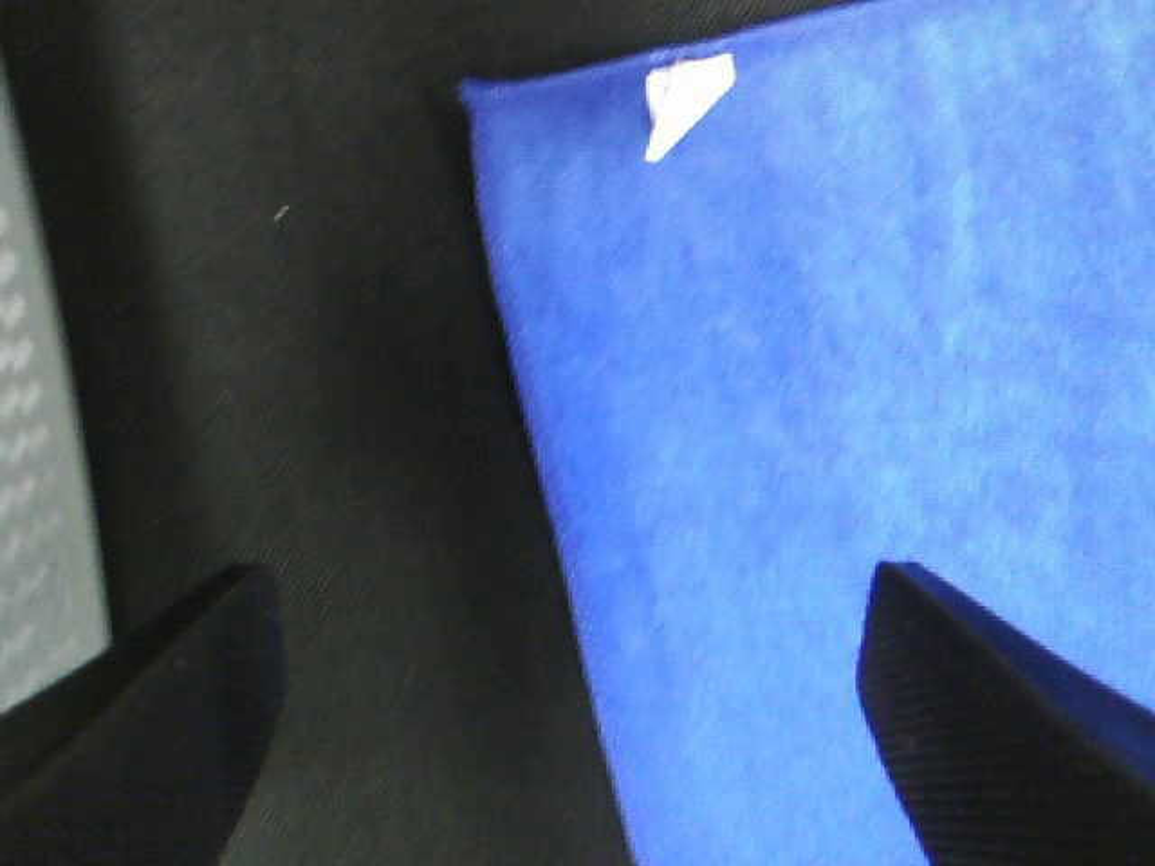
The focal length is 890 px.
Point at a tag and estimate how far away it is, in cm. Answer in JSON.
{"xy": [684, 98], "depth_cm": 26.4}
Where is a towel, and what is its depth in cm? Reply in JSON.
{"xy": [829, 399], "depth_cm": 27.9}
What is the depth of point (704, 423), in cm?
27.4
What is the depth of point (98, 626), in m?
0.25
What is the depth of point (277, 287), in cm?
25.7
